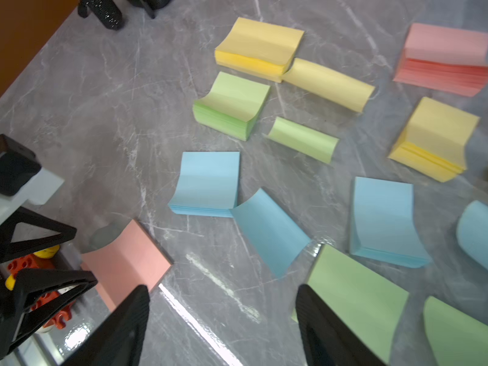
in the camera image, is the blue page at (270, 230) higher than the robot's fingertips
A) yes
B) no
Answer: A)
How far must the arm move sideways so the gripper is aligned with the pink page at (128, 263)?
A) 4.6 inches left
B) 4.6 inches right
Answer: A)
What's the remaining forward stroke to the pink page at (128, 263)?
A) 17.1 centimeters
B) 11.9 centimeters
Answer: B)
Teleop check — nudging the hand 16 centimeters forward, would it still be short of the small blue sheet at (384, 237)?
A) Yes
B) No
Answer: B)
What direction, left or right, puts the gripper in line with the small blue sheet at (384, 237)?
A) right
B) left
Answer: A)
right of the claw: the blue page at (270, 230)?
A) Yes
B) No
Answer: A)
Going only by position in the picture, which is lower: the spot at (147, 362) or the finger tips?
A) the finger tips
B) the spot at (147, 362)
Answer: B)
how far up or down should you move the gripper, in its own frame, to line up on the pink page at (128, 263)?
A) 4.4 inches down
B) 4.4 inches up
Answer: A)
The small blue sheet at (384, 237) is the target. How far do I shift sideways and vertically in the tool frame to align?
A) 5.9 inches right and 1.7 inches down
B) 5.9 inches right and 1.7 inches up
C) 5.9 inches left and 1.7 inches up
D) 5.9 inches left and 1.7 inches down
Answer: A)
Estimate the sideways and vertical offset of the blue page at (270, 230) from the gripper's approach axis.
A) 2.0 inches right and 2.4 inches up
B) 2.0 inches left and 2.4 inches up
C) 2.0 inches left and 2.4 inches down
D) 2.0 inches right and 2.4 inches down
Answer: D)
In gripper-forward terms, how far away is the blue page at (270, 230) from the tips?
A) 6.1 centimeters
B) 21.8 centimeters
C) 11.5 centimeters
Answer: C)
